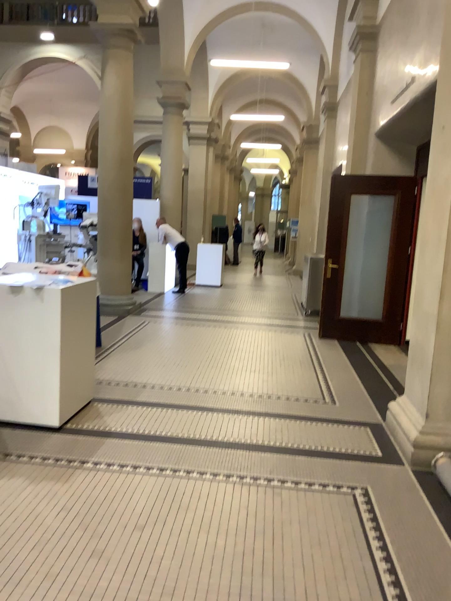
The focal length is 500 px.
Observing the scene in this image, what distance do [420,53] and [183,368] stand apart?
3581 mm

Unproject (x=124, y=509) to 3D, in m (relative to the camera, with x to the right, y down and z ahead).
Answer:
(-0.51, 1.10, 2.53)

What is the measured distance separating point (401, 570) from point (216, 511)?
902 millimetres

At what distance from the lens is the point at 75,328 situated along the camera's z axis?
144 inches

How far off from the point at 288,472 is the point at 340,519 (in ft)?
1.68

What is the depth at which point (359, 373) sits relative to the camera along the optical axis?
4.82 m

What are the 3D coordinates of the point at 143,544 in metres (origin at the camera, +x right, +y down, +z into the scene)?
(-0.37, 1.14, 2.27)

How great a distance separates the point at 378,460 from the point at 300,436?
54 cm

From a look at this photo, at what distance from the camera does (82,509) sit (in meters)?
2.51

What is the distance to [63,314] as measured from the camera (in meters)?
3.44

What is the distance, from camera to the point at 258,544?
7.59 ft

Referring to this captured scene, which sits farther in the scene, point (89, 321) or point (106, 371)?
point (106, 371)

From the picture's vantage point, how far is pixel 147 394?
4.19 metres

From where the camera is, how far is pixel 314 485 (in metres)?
2.86

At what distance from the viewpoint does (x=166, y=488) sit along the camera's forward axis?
2754 mm

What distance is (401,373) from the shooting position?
185 inches

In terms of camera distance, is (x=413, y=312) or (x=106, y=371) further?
(x=106, y=371)

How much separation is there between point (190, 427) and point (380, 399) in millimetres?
1655

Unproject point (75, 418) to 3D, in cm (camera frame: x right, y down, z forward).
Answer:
(-109, 91, 365)

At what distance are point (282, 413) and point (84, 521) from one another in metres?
1.86
